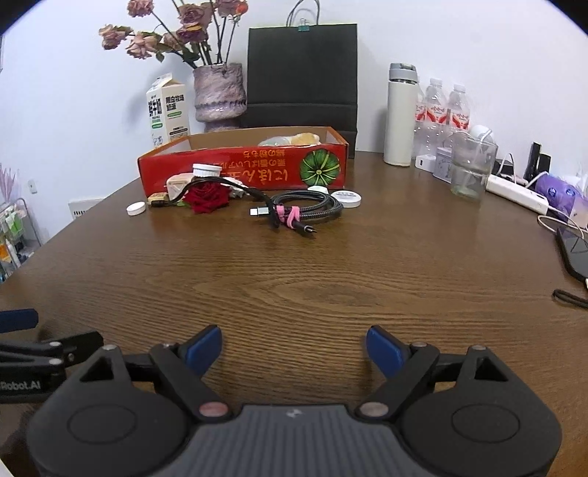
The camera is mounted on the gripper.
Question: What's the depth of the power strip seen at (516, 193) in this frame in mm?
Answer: around 405 mm

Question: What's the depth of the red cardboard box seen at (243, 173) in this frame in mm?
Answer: around 384 mm

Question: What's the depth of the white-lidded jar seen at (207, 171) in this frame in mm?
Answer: around 340 mm

